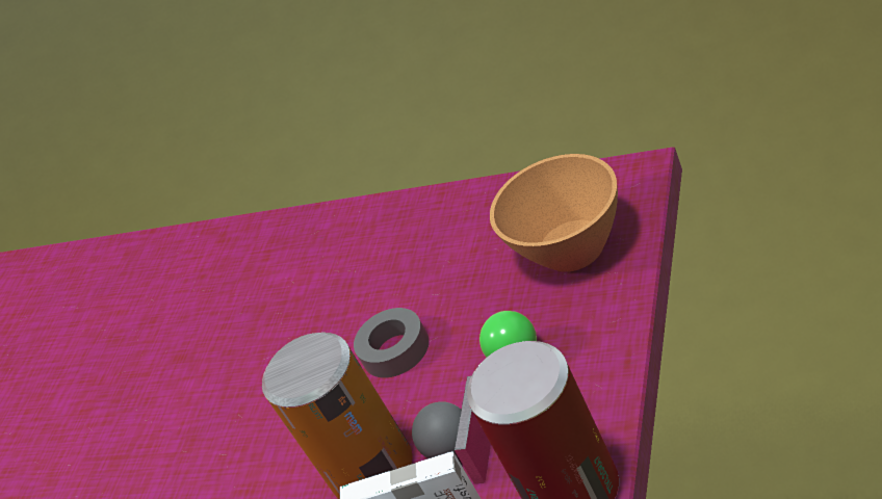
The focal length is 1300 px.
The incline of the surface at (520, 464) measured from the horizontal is 90°.
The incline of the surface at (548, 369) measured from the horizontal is 0°.
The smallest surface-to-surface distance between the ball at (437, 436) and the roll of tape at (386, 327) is 77 mm.
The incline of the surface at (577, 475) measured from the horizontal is 90°.
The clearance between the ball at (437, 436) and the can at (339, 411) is 8 mm.
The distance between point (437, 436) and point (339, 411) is 79 mm.
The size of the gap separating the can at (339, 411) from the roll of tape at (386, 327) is 58 mm.
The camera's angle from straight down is 52°.
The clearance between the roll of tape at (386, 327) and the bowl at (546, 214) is 91 mm.
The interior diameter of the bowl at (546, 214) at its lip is 97 mm.
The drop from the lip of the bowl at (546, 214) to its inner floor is 49 mm.
